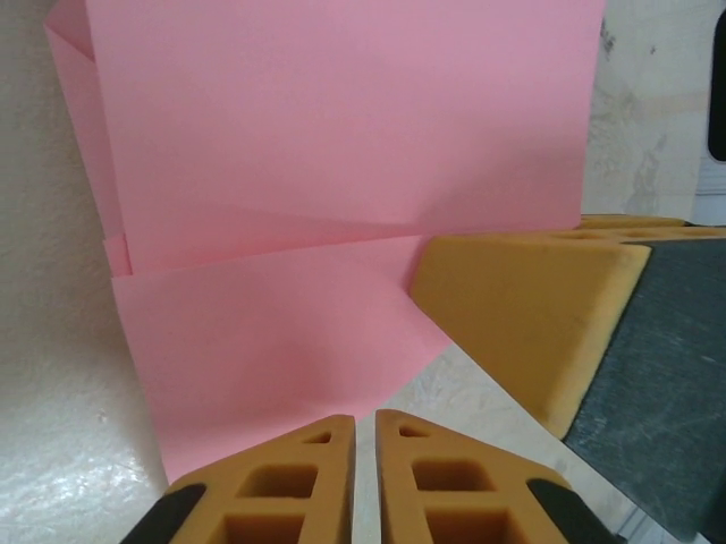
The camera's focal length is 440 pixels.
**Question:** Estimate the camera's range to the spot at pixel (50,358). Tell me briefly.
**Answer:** Approximately 10.4 cm.

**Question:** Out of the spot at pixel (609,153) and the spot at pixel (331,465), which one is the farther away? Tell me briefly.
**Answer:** It's the spot at pixel (609,153).

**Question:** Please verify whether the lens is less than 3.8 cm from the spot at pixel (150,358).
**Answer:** No

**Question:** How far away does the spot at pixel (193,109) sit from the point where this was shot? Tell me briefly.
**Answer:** Close to 8.1 cm.

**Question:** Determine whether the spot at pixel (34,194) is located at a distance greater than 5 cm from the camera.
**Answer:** Yes

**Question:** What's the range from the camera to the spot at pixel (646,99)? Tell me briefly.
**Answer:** Maybe 36.5 cm.

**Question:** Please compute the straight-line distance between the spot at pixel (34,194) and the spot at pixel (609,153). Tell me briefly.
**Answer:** approx 35.1 cm

